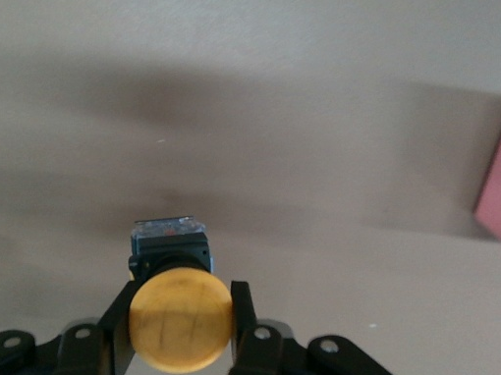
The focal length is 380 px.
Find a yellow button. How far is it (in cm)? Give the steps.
Location: (182, 309)
Edges: (180, 268), (180, 373)
Span in the image = 373 - 268 = 105 px
Physical span: about 3.7 cm
Distance from the camera = focal length * physical span / span in the image = 380 * 3.7 / 105 = 13.4 cm
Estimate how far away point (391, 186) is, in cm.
28.4
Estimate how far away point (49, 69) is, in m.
0.242
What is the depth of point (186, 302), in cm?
13.3
